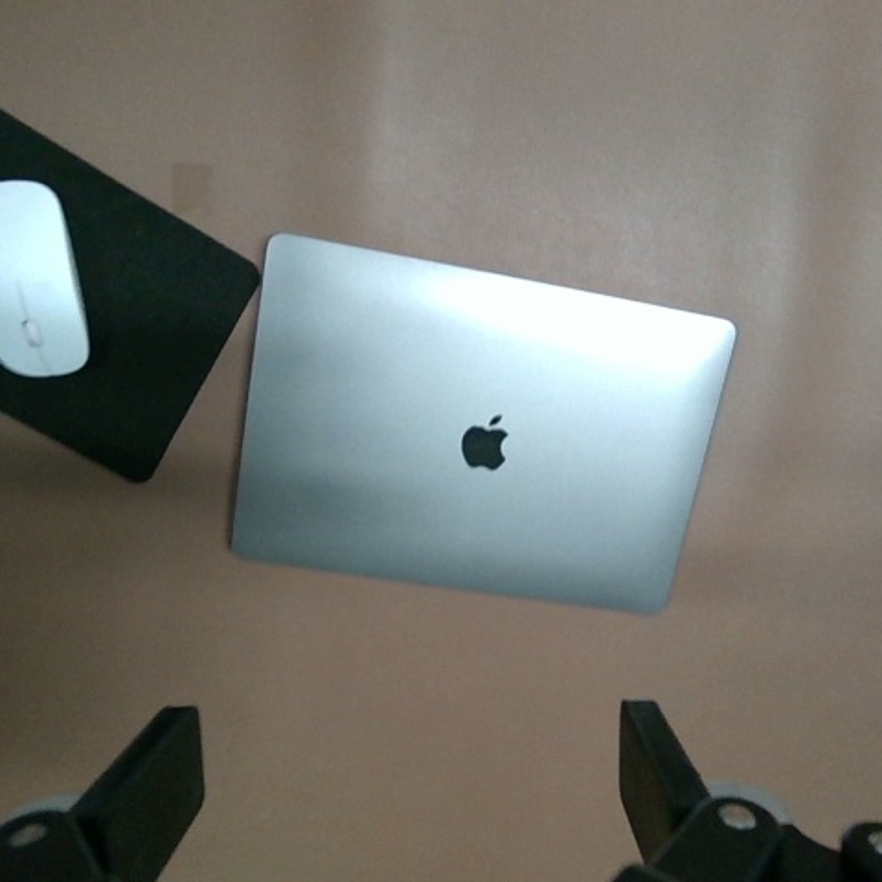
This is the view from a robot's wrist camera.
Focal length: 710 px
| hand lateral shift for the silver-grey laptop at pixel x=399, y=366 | Left by 3 centimeters |
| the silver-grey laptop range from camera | 45 centimeters |
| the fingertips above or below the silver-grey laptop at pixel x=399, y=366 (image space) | Below |
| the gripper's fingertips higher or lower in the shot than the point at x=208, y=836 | Higher |
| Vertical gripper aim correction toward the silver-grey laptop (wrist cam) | Up |
